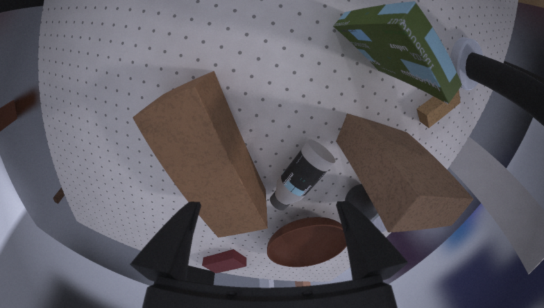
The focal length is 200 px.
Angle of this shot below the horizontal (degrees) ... 57
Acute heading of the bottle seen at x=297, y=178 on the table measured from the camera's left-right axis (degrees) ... 59
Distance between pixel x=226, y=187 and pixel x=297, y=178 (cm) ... 9.3
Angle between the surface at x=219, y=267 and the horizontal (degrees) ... 0
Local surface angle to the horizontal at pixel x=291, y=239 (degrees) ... 0
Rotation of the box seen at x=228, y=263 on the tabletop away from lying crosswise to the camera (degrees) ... 30
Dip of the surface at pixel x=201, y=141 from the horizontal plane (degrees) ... 0
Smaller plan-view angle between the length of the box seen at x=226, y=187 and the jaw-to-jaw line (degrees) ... 72
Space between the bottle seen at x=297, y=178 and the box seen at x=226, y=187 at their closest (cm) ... 0.5
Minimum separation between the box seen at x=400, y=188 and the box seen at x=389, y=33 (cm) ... 6.9
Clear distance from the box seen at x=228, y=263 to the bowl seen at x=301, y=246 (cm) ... 8.3
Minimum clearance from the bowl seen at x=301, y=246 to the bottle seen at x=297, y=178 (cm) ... 4.3
